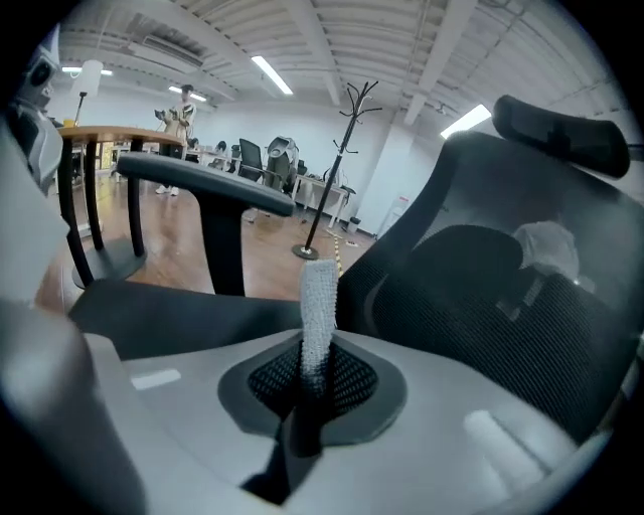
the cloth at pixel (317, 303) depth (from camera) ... 9cm
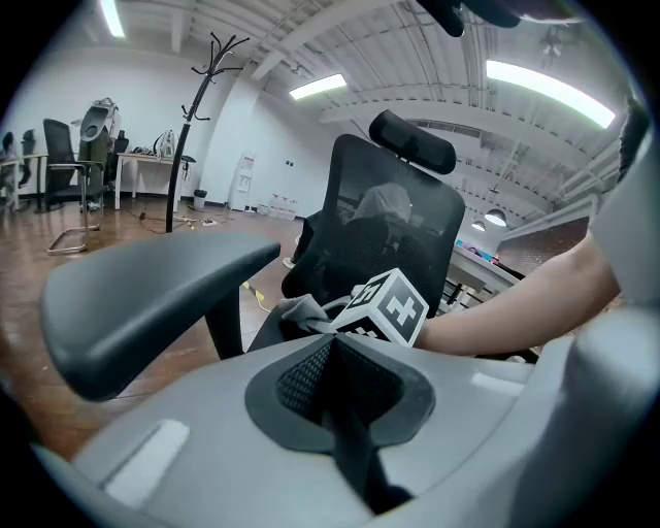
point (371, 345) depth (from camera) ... 9cm
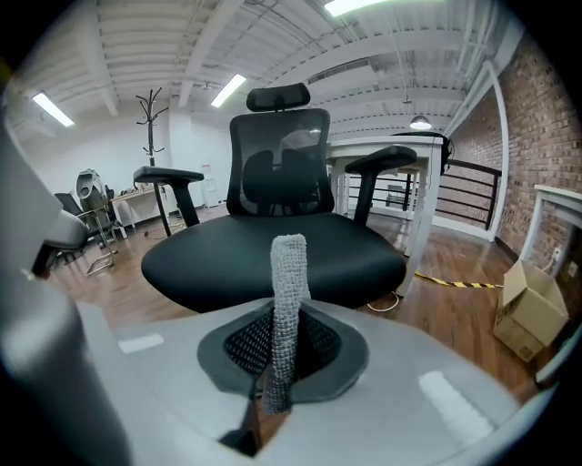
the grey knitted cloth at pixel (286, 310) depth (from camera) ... 8cm
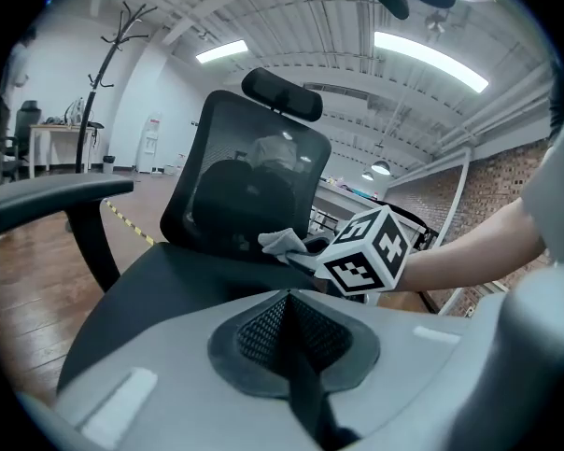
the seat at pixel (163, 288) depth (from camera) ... 21cm
